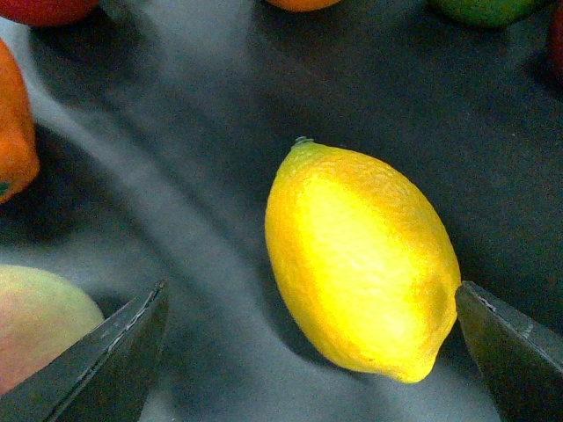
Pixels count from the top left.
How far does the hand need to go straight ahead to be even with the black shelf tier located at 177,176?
approximately 9.4 centimeters

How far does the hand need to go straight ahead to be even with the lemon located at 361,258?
approximately 0.9 centimeters

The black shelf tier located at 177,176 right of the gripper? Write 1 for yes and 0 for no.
0

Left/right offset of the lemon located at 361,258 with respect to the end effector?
1.6 centimeters right

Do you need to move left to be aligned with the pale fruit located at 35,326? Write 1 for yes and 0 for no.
1

